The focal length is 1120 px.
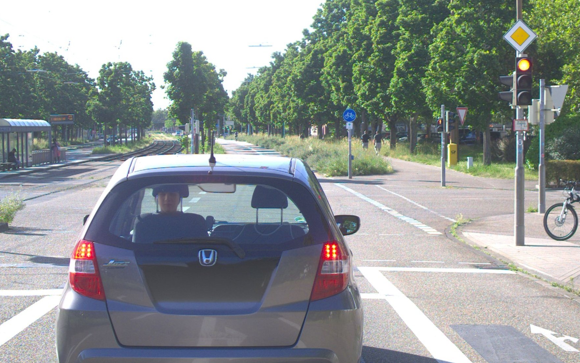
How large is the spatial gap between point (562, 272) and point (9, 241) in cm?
957

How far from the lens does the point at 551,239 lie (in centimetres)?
2027

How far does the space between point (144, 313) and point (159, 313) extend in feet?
0.29

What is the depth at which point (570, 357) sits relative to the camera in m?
8.79

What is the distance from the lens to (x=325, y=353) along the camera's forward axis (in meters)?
5.72

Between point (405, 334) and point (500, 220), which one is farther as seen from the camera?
point (500, 220)

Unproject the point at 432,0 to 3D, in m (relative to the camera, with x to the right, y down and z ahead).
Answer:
(8.46, -10.67, 66.66)

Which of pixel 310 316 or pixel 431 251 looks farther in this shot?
pixel 431 251

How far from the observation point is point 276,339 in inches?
225

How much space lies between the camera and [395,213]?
28.4m

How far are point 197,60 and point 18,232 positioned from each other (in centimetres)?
3536

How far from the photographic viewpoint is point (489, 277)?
14548mm

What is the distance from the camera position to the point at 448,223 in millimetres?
24876

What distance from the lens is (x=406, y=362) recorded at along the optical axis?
8417mm

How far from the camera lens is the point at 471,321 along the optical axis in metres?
10.5

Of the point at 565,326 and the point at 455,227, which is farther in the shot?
the point at 455,227

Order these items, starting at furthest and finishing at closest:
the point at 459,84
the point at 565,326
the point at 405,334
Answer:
the point at 459,84 > the point at 565,326 > the point at 405,334

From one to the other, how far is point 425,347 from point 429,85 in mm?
58549

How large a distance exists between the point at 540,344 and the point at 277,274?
13.9 feet

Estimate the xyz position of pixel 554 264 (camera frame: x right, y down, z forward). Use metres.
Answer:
(3.82, 1.19, 16.25)

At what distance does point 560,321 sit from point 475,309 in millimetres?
969

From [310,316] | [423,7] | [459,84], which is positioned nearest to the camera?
[310,316]

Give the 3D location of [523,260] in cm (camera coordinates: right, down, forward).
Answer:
(355, 119, 1707)
